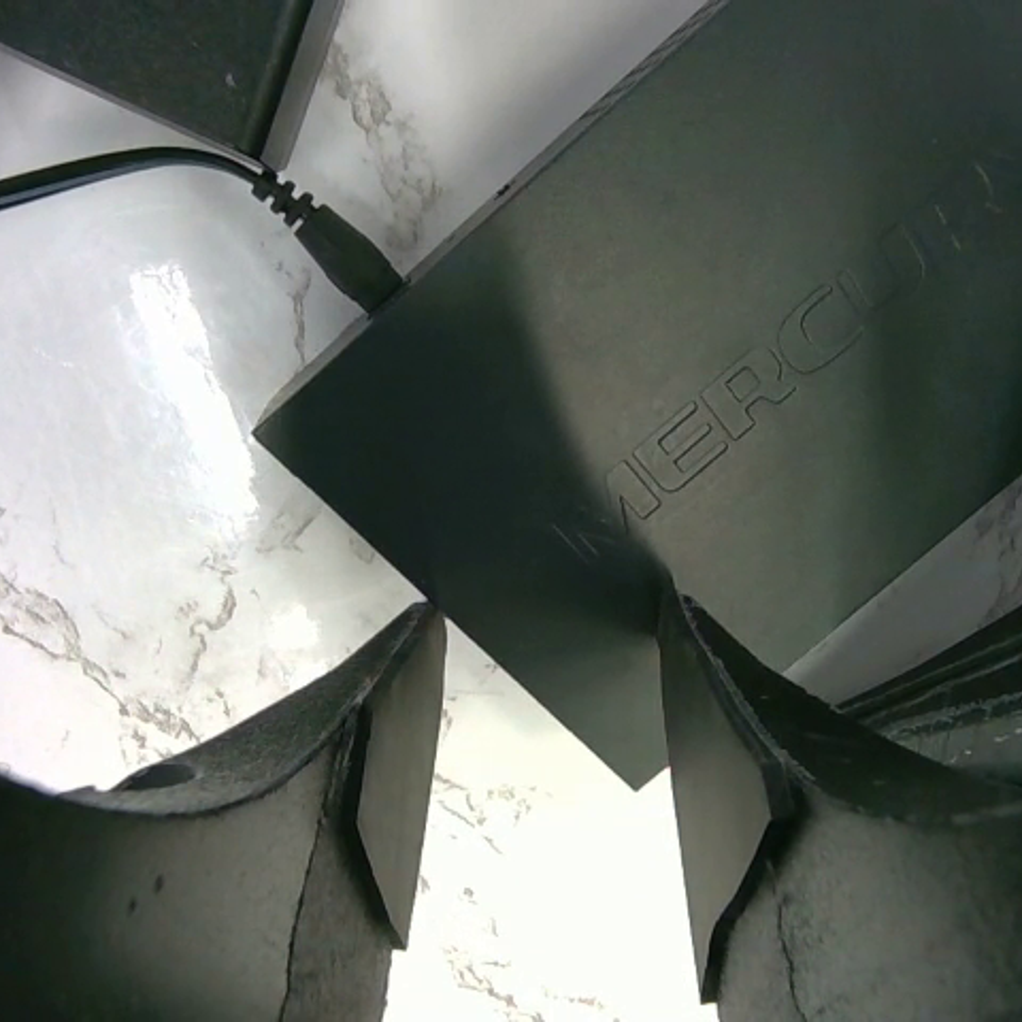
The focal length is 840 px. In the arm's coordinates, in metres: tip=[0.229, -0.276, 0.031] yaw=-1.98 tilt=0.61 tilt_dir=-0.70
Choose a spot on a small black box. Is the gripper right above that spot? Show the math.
Small black box: at (141, 54)
Spot straight below the gripper: (548, 618)
Offset right in the picture: about -0.051 m
Offset up in the picture: about 0.086 m
Picture right, in the arm's axes = (cos(yaw), sin(yaw)) = (cos(-1.98), sin(-1.98)) = (-0.398, -0.917)
Picture up, in the arm's axes = (-sin(yaw), cos(yaw)) = (0.917, -0.398)
Move = offset right * picture right + offset up * picture up = -0.051 * (-0.398, -0.917) + 0.086 * (0.917, -0.398) = (0.099, 0.013) m
New position = tip + move = (0.229, -0.276) + (0.099, 0.013) = (0.328, -0.263) m
Distance to move = sqrt(0.099^2 + 0.013^2) = 0.100 m
Lined up (within 0.02 m)? 0.100 >= 0.02, so no
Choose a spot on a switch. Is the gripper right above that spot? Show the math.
Switch: at (822, 256)
Spot straight below the gripper: (548, 618)
Offset right in the picture: about 0.044 m
Offset up in the picture: about 0.062 m
Picture right, in the arm's axes = (cos(yaw), sin(yaw)) = (cos(-1.98), sin(-1.98)) = (-0.398, -0.917)
Picture up, in the arm's axes = (-sin(yaw), cos(yaw)) = (0.917, -0.398)
Move = offset right * picture right + offset up * picture up = 0.044 * (-0.398, -0.917) + 0.062 * (0.917, -0.398) = (0.039, -0.065) m
New position = tip + move = (0.229, -0.276) + (0.039, -0.065) = (0.268, -0.341) m
Distance to move = sqrt(0.039^2 + (-0.065)^2) = 0.076 m
Lined up (within 0.02 m)? 0.076 >= 0.02, so no
